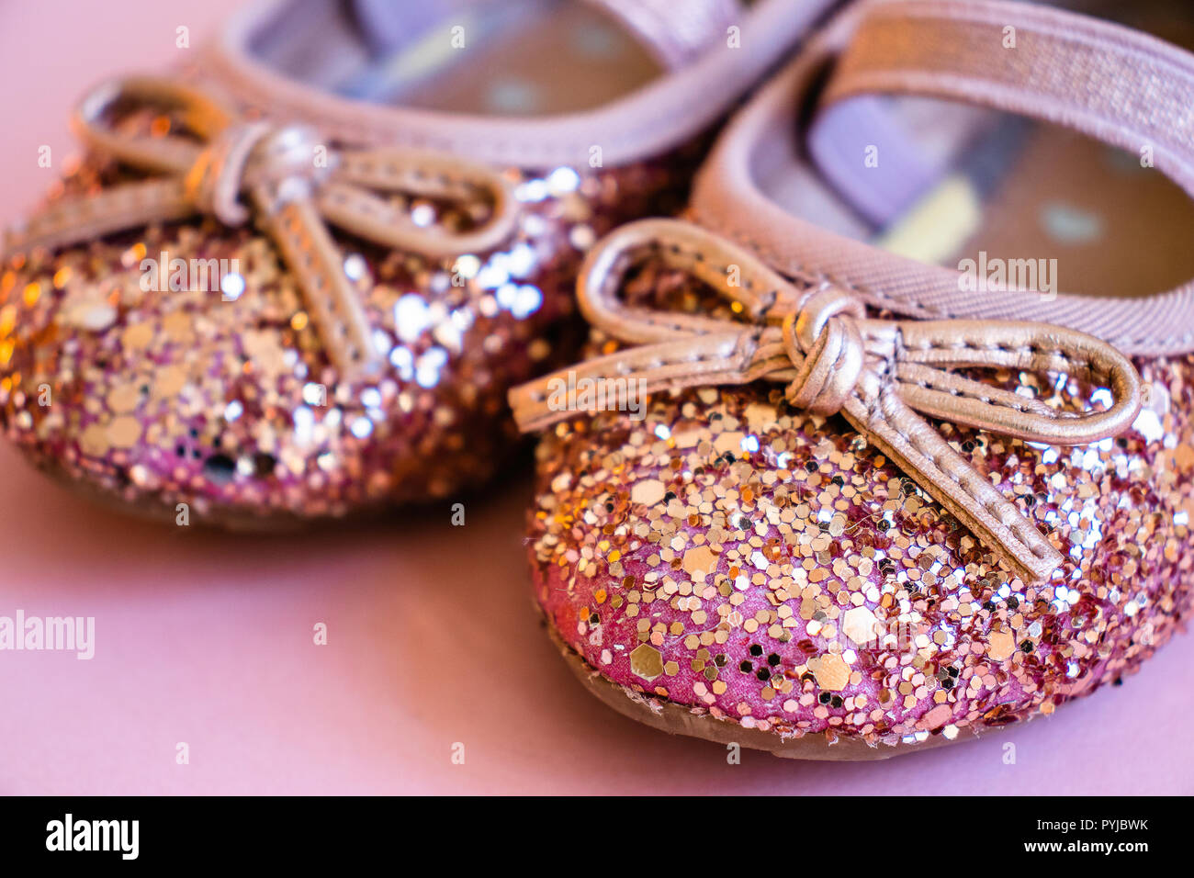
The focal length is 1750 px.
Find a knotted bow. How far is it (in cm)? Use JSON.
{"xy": [839, 373], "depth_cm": 14.3}
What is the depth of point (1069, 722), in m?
0.156
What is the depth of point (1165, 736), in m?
0.155
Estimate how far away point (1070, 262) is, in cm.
17.7
